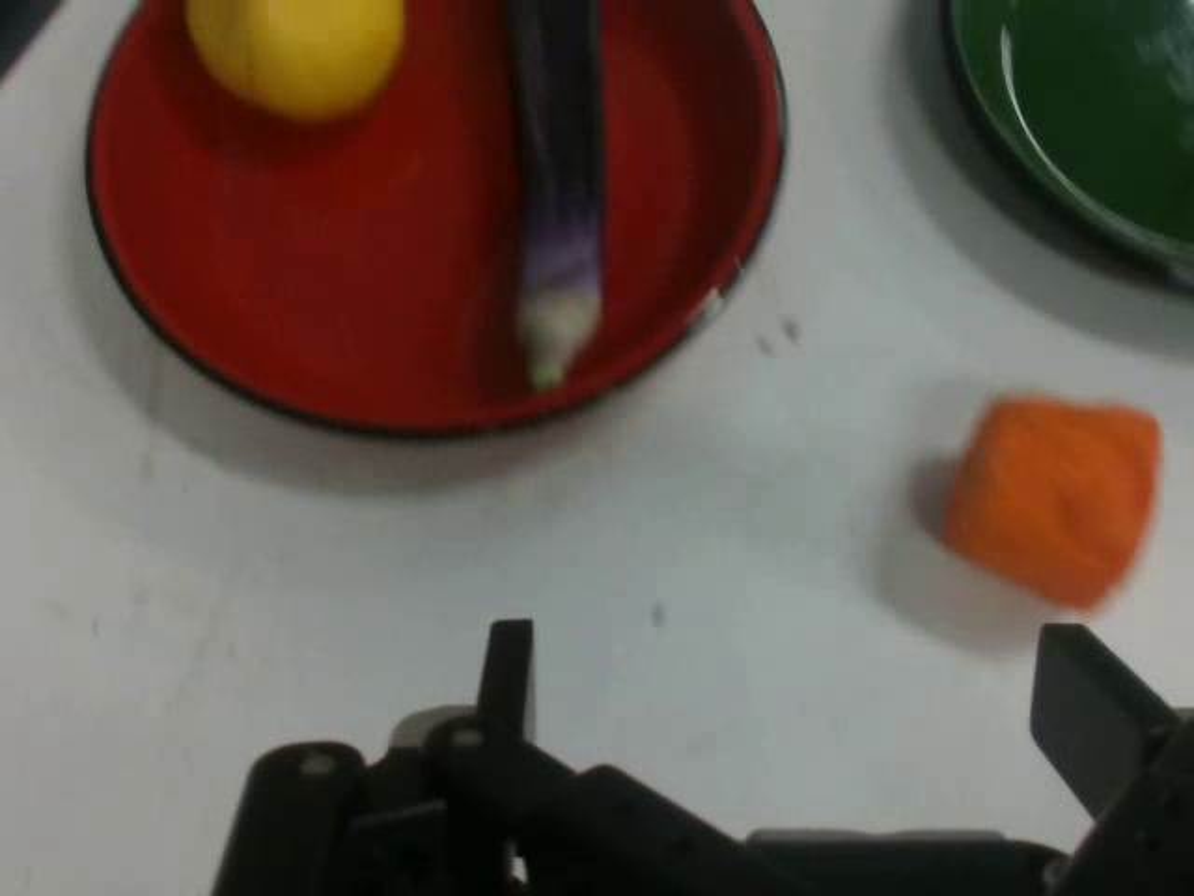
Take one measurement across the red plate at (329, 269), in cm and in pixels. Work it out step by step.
True size ≈ 21.6 cm
Opposite edges: (94, 217), (765, 217)
Size in pixels = 765 - 94 = 671 px
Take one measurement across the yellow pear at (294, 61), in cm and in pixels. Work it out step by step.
True size ≈ 6.7 cm
Opposite edges: (202, 61), (396, 61)
Size in pixels = 396 - 202 = 194 px
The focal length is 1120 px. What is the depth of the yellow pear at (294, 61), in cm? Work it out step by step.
Distance = focal length · true size / size in pixels = 1120 · 6.7 / 194 = 38.7 cm
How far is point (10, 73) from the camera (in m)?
0.44
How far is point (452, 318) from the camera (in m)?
0.40
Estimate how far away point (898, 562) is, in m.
0.37
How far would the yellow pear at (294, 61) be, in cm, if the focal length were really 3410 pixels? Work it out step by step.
Distance = focal length · true size / size in pixels = 3410 · 6.7 / 194 = 117.8 cm
